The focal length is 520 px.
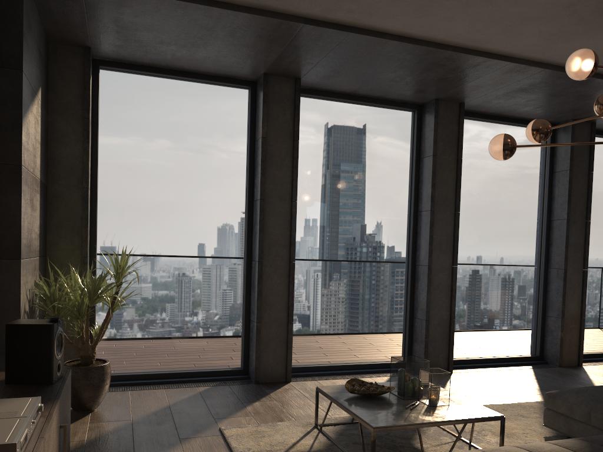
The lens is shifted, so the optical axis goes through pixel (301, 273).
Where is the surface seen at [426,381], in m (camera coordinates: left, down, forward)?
(-0.83, 0.72, 3.47)

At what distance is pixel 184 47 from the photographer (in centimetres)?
440

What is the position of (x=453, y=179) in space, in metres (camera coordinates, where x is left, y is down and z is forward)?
(-1.69, -1.05, 5.77)

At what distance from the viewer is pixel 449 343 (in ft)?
19.2

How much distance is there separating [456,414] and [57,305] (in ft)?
9.74

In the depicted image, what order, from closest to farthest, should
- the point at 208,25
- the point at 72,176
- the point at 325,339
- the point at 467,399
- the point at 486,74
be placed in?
the point at 467,399 → the point at 208,25 → the point at 72,176 → the point at 486,74 → the point at 325,339

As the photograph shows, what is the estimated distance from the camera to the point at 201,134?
5101 millimetres

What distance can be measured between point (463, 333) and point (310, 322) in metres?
1.96

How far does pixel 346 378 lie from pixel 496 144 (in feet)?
9.26

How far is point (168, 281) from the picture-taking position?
5.07 metres

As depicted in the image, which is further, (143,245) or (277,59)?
(143,245)

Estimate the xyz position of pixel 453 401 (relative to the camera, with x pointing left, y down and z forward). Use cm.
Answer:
(-104, 88, 358)

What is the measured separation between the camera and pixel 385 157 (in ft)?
18.9

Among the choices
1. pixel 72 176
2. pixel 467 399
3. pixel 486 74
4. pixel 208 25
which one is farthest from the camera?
pixel 486 74

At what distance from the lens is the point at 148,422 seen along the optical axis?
3876mm

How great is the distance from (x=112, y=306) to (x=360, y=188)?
2.92 m

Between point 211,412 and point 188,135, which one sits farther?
point 188,135

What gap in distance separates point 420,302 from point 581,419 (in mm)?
2417

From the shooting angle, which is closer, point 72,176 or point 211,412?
point 211,412

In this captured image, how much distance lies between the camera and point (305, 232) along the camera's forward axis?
5.51m

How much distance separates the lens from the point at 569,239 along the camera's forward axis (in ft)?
20.8

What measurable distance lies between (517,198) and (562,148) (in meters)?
0.81

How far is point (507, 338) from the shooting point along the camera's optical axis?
6.45 metres
